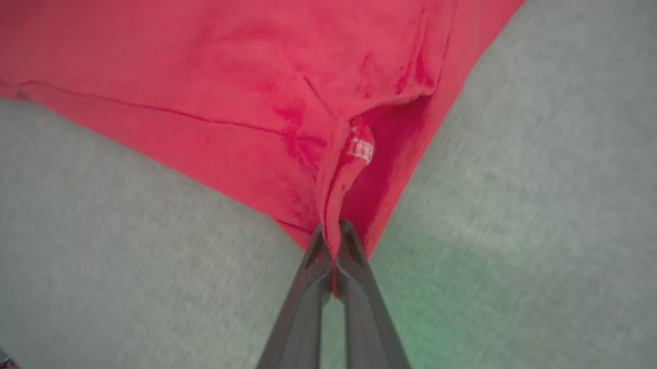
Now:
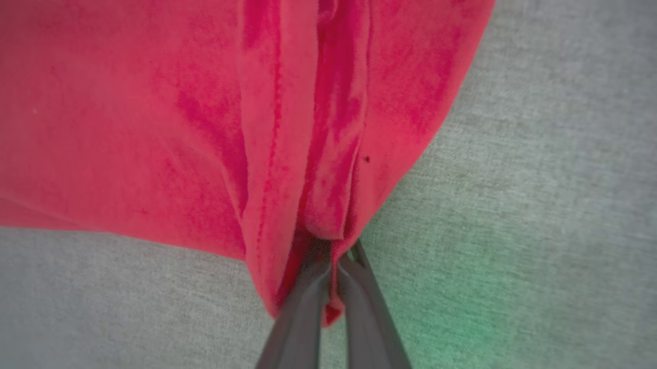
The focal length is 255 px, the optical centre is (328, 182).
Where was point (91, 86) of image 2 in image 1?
[204, 48]
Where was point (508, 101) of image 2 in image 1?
[516, 172]
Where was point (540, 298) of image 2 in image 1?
[506, 330]
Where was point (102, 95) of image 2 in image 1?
[211, 58]
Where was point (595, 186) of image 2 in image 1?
[563, 253]
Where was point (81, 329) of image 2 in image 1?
[77, 251]
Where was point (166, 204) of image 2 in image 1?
[229, 160]
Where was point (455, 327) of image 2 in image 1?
[435, 336]
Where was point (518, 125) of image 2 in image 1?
[519, 191]
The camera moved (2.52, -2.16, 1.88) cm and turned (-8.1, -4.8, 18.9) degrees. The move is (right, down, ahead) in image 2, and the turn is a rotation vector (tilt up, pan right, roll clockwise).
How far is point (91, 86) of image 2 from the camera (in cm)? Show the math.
In image 1: (204, 48)
Lens distortion: too large to triangulate
Depth by eye ≈ 9.8 cm
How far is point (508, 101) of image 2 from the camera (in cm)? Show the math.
In image 1: (516, 172)
Lens distortion: small
Without the rotation = (516, 172) rotated by (8.1, 4.8, -18.9) degrees = (537, 63)
Shift in y = 63 − 101 = -38 px
Pixels from centre = 63 − 182 = -119 px
Depth = (focal length × move down − pixels from centre × move ahead) ÷ shift = (255 × (-2.16) − (-119) × 1.88) ÷ (-38) = (-550.8 − (-223.72)) ÷ (-38) = -327.08 ÷ (-38) = 8.6 cm
